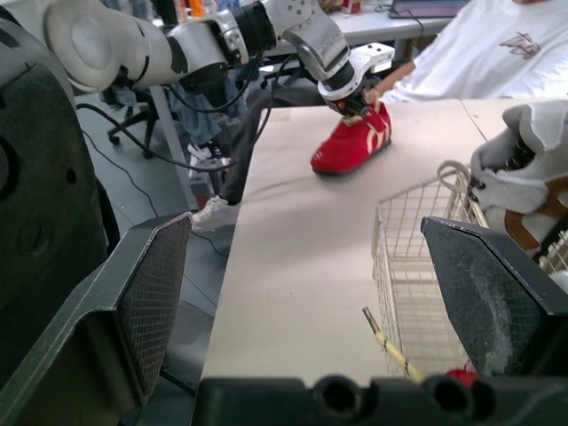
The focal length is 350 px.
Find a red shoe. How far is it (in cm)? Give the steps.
Position in the image: (359, 138)
Endpoints: (339, 124), (366, 161)
Span in pixels = √((366 − 339)² + (161 − 124)²) = 46 px
True span ≈ 6.6 cm
Distance from the camera = focal length × true span / span in pixels = 350 × 6.6 / 46 = 50.2 cm
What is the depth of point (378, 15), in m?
1.252
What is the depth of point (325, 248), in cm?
40.6
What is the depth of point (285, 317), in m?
0.343
